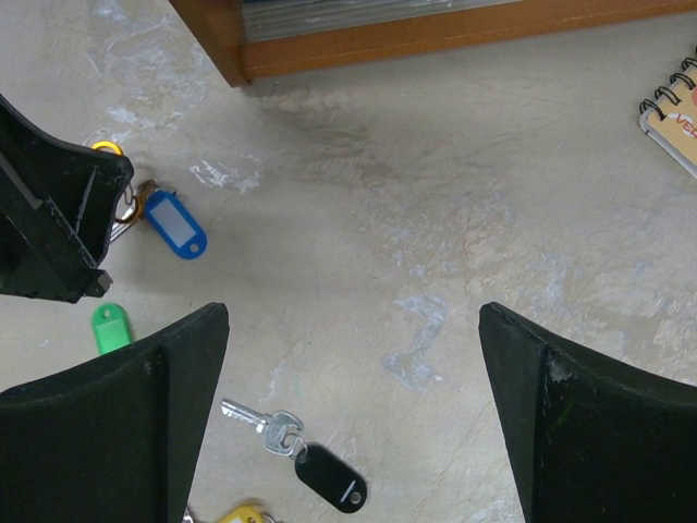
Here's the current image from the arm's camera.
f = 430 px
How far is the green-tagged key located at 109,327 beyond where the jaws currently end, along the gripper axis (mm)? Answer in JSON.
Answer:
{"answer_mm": 57}
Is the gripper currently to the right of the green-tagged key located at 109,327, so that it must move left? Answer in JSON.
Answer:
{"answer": true}
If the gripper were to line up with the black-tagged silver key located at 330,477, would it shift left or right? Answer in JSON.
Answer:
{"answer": "left"}
